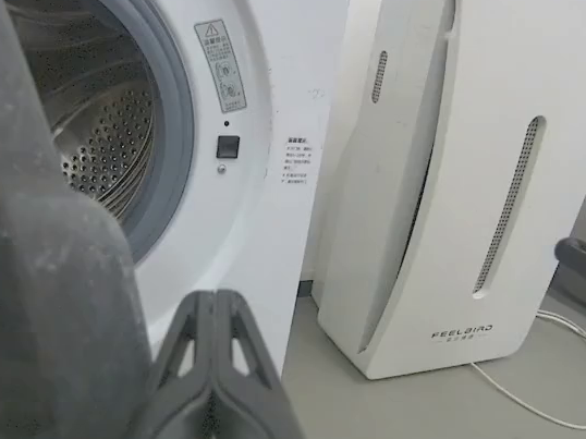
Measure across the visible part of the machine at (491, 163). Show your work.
Physical span ≈ 41.5 cm
Opposite edges: (355, 129), (585, 187)
Apparent span = √((585 − 355)² + (187 − 129)²) = 237 px
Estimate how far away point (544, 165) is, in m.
0.872
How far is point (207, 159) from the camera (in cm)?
51.1
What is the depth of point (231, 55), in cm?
47.1
